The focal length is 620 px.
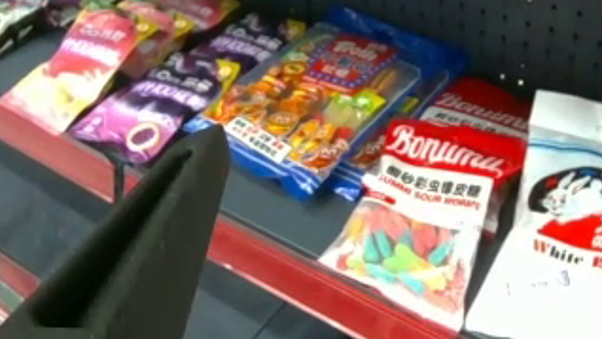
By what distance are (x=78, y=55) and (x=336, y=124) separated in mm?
322

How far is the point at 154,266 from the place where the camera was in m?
0.10

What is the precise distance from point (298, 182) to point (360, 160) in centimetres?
6.4

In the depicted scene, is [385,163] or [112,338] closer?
[112,338]

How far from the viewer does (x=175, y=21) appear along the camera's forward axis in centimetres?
77.1

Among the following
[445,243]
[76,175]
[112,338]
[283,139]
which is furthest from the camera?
[76,175]

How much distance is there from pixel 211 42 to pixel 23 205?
60.9 cm

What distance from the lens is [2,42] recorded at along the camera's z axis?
81.2cm

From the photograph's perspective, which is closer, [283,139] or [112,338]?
[112,338]

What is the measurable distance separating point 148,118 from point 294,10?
0.24 metres

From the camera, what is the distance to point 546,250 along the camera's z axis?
0.44 metres

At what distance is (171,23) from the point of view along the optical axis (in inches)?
30.26

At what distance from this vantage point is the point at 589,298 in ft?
1.37

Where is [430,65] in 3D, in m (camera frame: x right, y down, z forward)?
(0.134, -0.107, 0.629)

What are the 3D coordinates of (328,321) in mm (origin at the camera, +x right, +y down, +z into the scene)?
(24, 124, 512)

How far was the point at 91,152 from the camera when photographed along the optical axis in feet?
2.14

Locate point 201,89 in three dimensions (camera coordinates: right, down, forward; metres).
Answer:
(-0.100, -0.083, 0.680)

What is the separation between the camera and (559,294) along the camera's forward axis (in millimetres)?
427

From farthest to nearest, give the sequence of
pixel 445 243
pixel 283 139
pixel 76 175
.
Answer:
pixel 76 175 → pixel 283 139 → pixel 445 243

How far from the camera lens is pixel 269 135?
580mm

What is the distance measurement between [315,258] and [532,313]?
0.589ft

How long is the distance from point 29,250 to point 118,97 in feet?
1.79

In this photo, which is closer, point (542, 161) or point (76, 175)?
point (542, 161)
